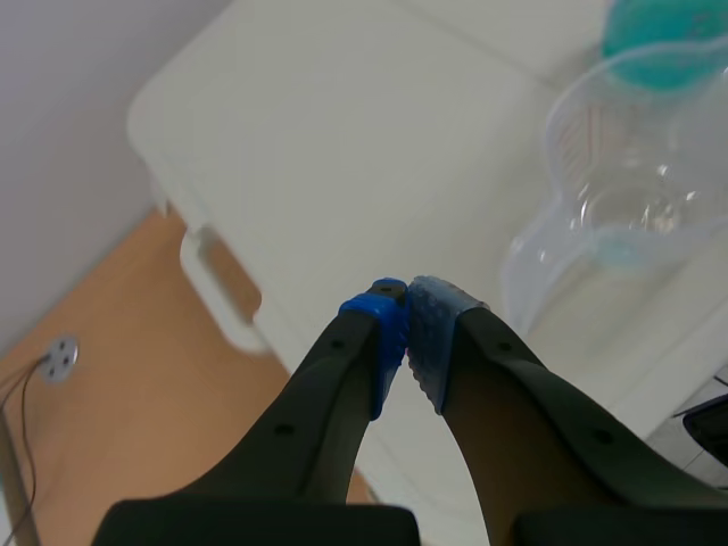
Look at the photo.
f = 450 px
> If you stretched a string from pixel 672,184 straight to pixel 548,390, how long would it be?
25.3cm.
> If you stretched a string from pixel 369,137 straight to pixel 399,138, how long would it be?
2.6cm.
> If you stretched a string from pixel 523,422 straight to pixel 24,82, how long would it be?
66.7cm.
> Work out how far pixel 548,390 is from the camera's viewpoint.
7.0cm.
